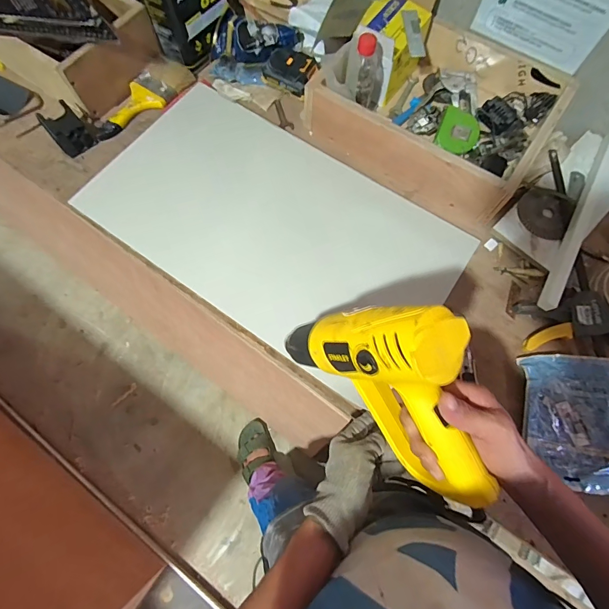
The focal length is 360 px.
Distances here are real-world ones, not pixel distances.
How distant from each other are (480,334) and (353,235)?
0.940 feet

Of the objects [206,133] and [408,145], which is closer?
[408,145]

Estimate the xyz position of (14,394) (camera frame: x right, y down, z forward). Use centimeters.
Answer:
(-115.0, 35.9, 142.6)

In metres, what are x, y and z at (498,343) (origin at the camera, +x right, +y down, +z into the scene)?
(0.314, 0.063, 0.582)

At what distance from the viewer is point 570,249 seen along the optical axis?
58.2 centimetres

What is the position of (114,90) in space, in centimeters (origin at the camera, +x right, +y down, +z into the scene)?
(-37.9, -42.7, 71.7)

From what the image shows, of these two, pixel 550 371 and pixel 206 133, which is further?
pixel 206 133

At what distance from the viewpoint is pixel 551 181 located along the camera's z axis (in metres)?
0.649

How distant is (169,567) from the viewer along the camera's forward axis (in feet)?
3.719

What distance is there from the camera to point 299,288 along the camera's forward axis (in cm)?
72.9

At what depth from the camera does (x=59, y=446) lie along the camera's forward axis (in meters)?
1.269

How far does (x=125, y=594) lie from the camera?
0.903 meters

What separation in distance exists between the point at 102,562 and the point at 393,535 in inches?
35.15

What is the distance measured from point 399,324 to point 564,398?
0.400m

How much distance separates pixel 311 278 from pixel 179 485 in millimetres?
987

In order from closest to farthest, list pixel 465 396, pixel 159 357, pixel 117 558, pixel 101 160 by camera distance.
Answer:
pixel 465 396, pixel 101 160, pixel 117 558, pixel 159 357

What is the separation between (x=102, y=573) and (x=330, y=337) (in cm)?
94.2

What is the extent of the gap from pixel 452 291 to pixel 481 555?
37.7 cm

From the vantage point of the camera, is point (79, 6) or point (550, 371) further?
point (79, 6)

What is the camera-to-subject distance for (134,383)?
1.351 meters

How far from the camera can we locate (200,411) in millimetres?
1317

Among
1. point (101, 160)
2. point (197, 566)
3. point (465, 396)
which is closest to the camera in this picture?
point (465, 396)

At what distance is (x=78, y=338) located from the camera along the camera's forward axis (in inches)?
54.66
